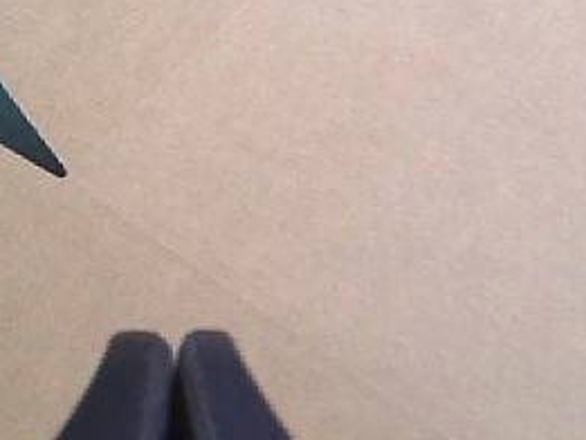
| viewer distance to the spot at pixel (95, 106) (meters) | 0.377 |
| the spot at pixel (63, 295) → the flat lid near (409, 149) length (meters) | 0.118 |
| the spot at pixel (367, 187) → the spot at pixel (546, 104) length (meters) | 0.065 |
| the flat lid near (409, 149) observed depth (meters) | 0.359 |
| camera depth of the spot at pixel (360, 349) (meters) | 0.321 |
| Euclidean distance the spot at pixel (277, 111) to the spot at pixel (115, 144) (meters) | 0.055 |
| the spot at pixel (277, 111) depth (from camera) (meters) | 0.371 |
